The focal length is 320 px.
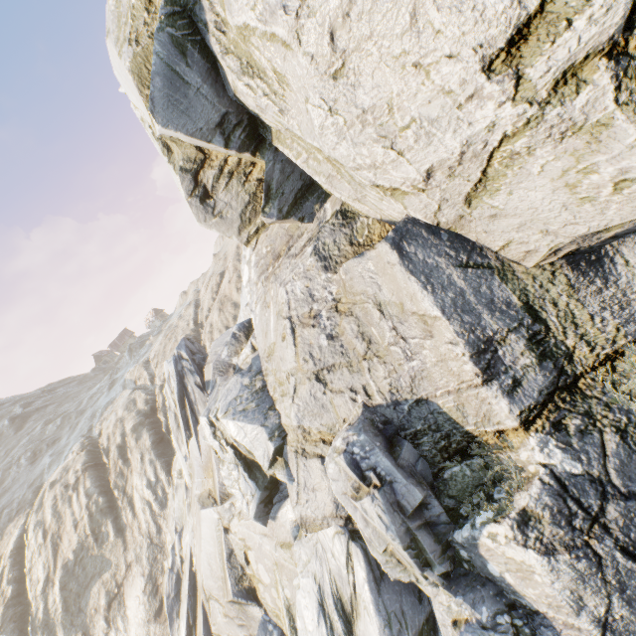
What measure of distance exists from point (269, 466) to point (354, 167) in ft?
35.1

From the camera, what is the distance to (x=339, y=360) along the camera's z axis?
1015 cm

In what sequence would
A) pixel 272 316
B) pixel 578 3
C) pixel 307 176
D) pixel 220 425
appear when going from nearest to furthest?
pixel 578 3, pixel 307 176, pixel 272 316, pixel 220 425

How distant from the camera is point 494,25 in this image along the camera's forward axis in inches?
168

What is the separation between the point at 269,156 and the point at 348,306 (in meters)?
5.55

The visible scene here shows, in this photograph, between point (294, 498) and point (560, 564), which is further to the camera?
point (294, 498)

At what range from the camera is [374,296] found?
893 centimetres

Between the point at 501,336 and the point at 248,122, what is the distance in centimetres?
946

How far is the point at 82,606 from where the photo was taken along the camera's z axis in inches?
907

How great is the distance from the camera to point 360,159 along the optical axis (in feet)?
23.7

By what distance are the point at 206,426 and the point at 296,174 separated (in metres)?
11.3

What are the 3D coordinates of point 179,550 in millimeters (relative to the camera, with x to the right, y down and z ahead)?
(-8746, 14639, 20062)

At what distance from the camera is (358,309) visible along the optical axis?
376 inches

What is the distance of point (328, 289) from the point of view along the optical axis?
411 inches

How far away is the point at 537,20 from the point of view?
4113mm

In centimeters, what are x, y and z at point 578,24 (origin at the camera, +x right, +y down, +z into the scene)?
(314, -353, 382)

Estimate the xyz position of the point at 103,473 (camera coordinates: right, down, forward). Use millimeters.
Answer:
(-21529, 15635, 31969)

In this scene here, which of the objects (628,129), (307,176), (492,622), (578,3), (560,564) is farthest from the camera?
(307,176)

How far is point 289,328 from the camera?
11477mm

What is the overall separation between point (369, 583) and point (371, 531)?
1.83 metres

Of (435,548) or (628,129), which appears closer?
(628,129)

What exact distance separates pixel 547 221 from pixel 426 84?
3.31 metres

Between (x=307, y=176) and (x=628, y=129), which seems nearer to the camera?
(x=628, y=129)
